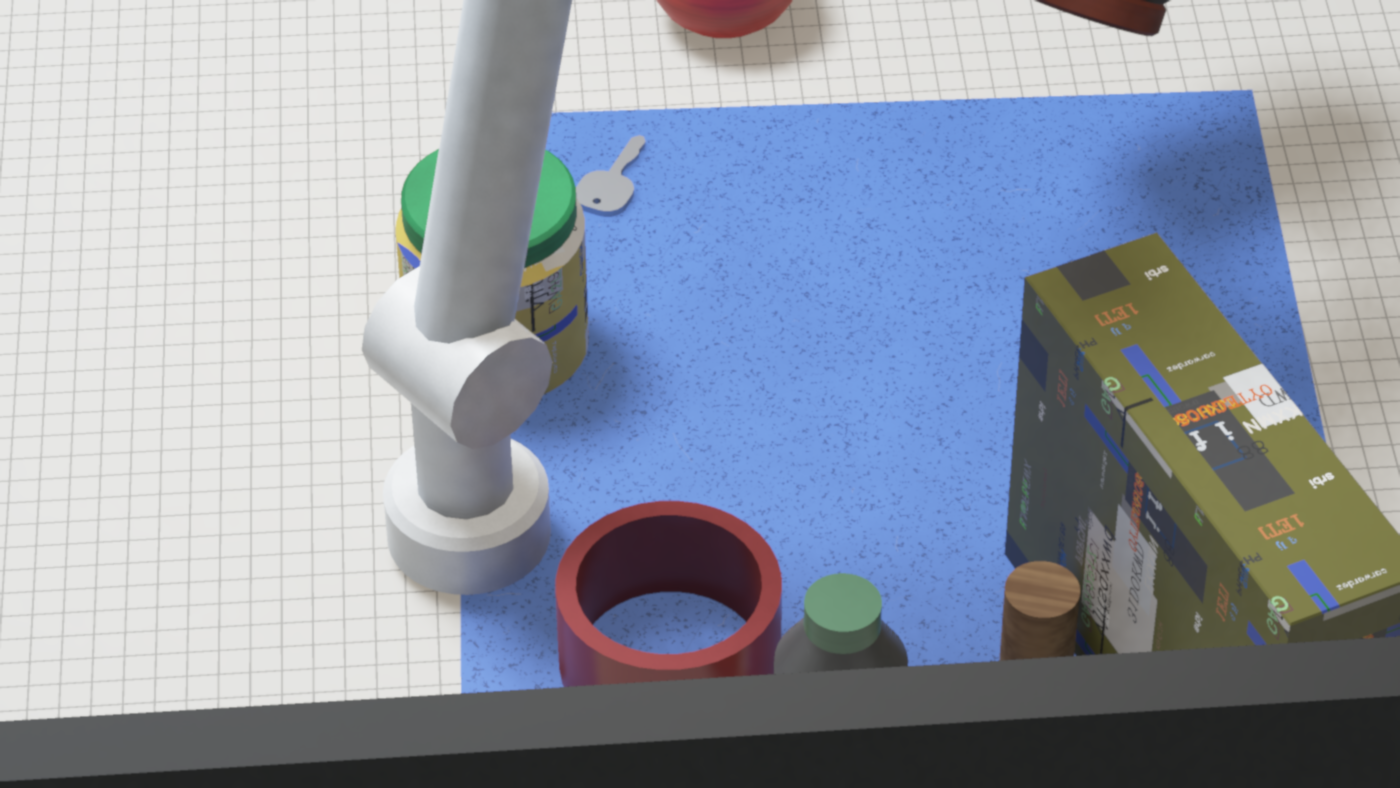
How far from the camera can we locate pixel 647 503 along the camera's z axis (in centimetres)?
167.7

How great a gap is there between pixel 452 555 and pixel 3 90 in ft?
1.316

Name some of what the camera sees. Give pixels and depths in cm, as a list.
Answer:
- key (610,184): 187.9 cm

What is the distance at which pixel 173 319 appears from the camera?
1824 millimetres

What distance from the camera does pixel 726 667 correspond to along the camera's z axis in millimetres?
1622

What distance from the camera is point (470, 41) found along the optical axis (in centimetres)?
154.6

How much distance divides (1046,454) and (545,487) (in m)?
0.216

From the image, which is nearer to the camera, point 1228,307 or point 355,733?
point 355,733

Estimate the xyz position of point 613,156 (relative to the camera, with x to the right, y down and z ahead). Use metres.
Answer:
(-0.041, -0.112, 1.898)

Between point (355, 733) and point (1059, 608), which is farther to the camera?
point (1059, 608)

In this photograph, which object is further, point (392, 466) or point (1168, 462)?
point (392, 466)

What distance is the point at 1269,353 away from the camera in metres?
1.804

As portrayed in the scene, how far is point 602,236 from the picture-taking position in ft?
6.102

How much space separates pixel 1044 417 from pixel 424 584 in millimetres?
275

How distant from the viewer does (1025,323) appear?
1617 millimetres

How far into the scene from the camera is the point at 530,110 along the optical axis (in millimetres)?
1559

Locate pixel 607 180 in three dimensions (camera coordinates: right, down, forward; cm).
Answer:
(-4.3, -9.9, 188.1)

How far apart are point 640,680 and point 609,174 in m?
0.342
